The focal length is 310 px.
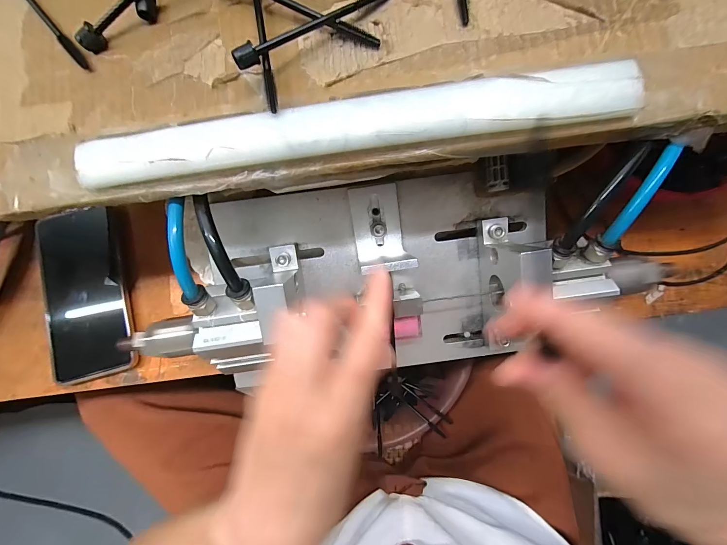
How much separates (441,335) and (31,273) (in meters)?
0.403

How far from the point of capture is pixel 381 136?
0.159m

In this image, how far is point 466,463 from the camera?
0.401 meters

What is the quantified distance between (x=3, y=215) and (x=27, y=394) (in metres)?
0.223

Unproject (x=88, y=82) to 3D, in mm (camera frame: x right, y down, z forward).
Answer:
(-161, -112, 184)

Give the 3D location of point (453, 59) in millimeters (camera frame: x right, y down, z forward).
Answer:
(50, -118, 173)

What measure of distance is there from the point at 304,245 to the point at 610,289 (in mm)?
216

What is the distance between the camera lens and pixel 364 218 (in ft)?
0.808

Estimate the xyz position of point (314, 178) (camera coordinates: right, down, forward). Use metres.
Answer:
(-0.027, -0.053, 0.176)

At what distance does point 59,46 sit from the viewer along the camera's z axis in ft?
0.614

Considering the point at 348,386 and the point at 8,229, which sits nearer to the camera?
the point at 348,386

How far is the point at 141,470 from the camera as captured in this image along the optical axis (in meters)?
0.346

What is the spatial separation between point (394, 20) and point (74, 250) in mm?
352

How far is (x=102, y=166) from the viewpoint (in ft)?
0.540

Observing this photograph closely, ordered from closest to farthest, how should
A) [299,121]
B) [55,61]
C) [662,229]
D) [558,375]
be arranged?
1. [558,375]
2. [299,121]
3. [55,61]
4. [662,229]

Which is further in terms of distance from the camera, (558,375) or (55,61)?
(55,61)

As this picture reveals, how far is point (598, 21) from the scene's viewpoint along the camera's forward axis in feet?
0.556

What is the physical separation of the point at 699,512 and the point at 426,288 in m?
0.182

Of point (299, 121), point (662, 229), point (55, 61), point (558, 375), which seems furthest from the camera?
point (662, 229)

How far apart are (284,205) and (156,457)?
32.6 cm

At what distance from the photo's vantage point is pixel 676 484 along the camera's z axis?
0.393ft

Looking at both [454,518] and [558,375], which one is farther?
[454,518]

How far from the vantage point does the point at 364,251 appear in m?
0.250
